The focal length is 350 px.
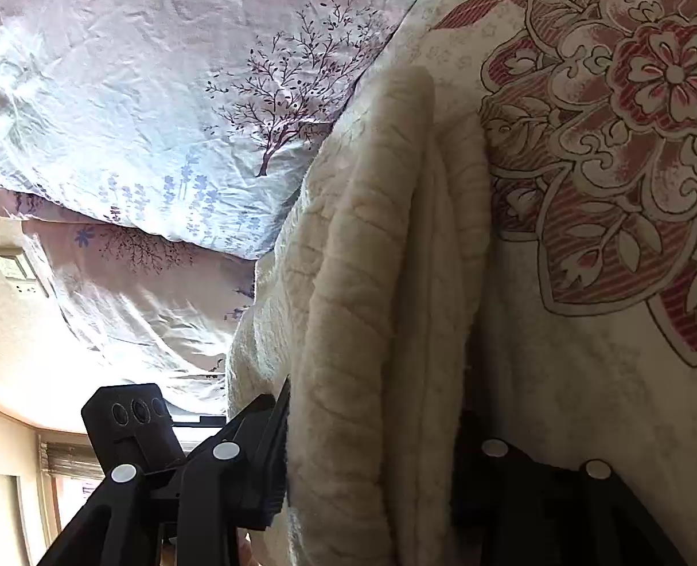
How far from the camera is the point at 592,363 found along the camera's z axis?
0.224 ft

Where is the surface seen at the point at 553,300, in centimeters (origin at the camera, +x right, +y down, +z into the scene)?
(5.3, 0.4, 8.1)

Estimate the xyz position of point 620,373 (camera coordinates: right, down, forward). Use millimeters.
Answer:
(62, 20, 61)

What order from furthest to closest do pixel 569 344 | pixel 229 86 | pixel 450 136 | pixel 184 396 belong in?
1. pixel 184 396
2. pixel 229 86
3. pixel 450 136
4. pixel 569 344

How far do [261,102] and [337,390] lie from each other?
0.17 metres

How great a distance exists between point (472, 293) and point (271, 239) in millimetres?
236

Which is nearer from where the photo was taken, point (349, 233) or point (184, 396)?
point (349, 233)

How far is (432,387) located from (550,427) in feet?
0.12

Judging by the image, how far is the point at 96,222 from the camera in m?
0.30

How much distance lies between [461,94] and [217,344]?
1.230 feet

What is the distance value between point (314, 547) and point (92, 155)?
0.25 meters

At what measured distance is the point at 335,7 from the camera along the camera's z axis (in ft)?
0.42

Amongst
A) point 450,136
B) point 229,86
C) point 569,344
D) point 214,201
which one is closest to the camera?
point 569,344

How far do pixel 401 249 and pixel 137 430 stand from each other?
233 millimetres

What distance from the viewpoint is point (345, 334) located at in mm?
76

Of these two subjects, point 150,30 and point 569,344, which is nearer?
point 569,344

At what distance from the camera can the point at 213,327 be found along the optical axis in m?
0.37

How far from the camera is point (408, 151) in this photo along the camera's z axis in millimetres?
87

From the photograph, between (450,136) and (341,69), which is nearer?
(450,136)

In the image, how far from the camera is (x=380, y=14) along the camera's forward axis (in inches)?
5.61

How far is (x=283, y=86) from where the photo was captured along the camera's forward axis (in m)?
0.17

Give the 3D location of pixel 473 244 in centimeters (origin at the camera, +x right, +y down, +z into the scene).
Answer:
(3.5, -1.1, 9.5)

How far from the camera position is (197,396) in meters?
0.54
